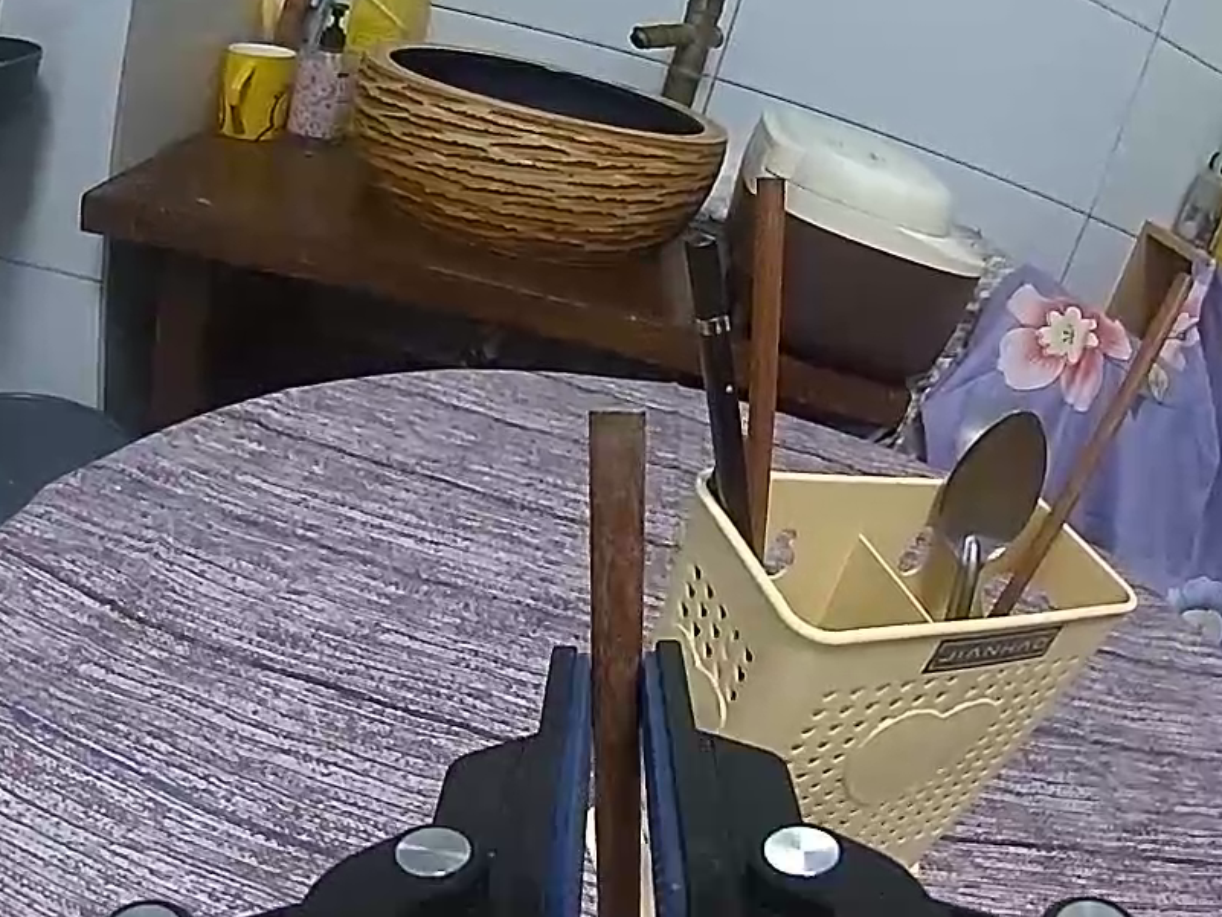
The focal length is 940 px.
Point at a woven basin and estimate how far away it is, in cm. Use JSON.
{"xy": [517, 156], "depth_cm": 77.0}
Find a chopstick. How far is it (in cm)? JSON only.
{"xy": [1035, 542], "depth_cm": 30.1}
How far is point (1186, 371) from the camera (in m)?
1.01
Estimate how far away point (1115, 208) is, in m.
1.23
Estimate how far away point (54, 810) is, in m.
0.26
